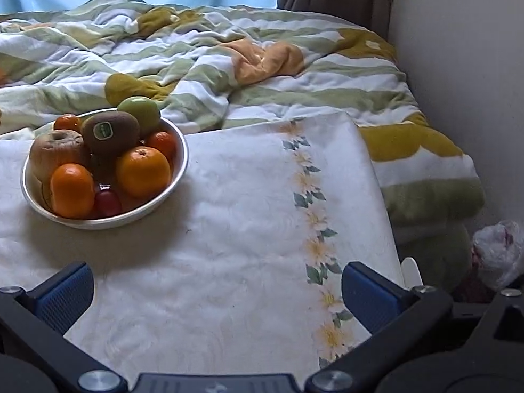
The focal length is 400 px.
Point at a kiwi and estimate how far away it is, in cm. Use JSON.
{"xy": [109, 133], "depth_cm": 40.6}
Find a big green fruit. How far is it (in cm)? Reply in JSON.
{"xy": [145, 109], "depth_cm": 45.5}
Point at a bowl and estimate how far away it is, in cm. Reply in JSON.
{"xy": [29, 184], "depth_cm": 41.2}
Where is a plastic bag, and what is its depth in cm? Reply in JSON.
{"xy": [500, 247], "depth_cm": 66.2}
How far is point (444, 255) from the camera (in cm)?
63.5
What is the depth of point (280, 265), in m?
0.371
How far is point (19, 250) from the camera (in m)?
0.379
